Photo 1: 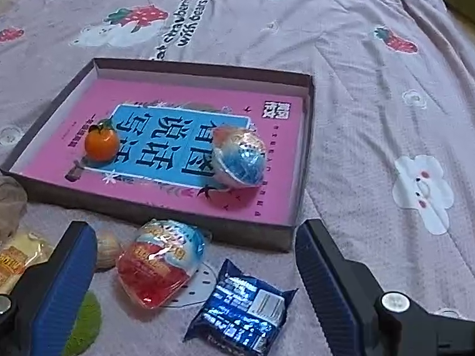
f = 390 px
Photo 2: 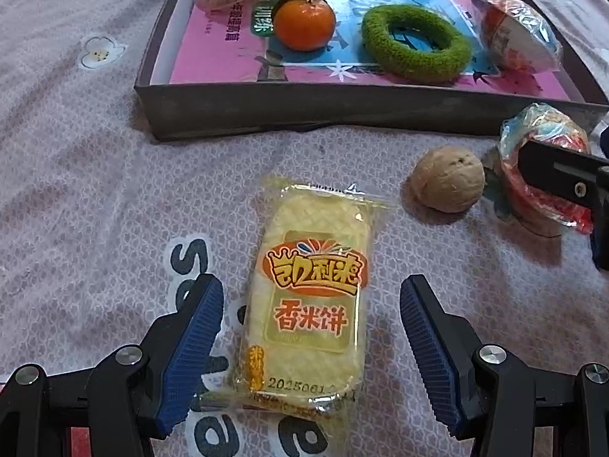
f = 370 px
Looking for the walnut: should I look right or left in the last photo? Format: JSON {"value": "right"}
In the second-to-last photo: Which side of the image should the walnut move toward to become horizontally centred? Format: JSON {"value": "right"}
